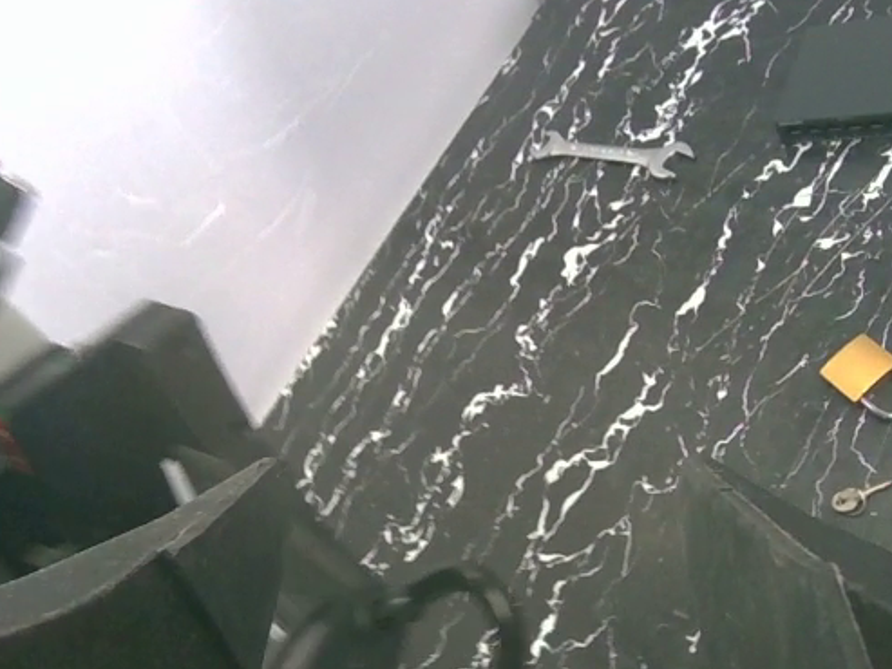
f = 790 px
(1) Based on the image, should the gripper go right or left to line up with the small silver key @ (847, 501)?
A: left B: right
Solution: B
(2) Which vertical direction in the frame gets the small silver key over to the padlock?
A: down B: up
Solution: B
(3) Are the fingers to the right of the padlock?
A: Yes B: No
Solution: B
